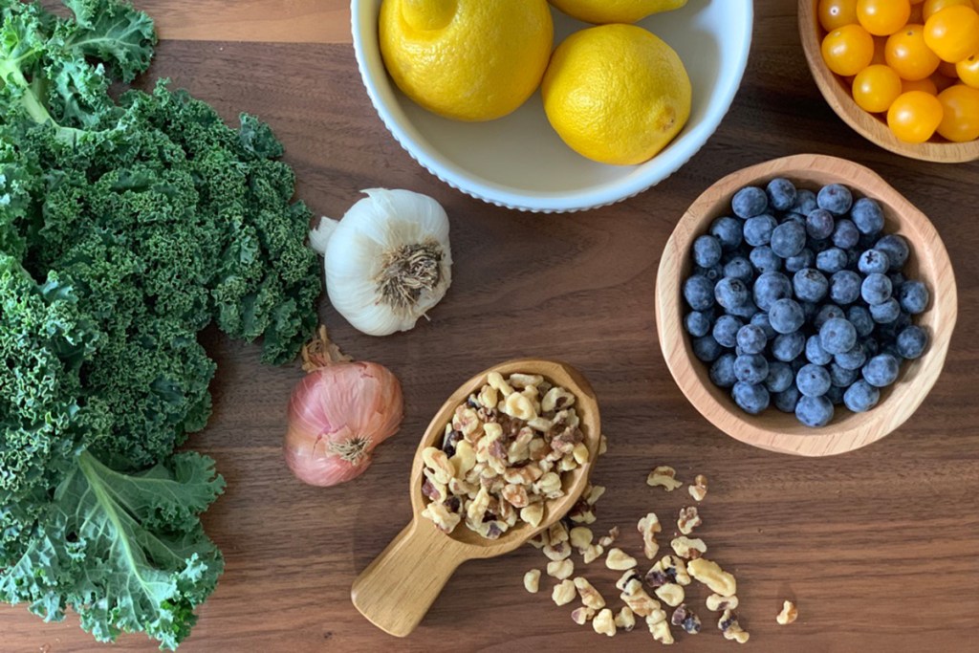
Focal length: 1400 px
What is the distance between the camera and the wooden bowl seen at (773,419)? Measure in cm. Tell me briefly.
I'd say 57.7 centimetres.
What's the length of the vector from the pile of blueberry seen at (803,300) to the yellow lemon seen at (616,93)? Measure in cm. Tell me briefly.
Somewhere around 11.4 centimetres.
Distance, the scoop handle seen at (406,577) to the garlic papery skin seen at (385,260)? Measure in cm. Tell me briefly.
The distance is about 13.4 centimetres.
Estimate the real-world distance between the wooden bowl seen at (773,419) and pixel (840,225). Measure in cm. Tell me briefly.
About 8.4 centimetres.
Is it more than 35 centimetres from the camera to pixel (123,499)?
yes
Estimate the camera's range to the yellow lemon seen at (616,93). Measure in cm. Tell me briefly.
I'd estimate 54.2 centimetres.
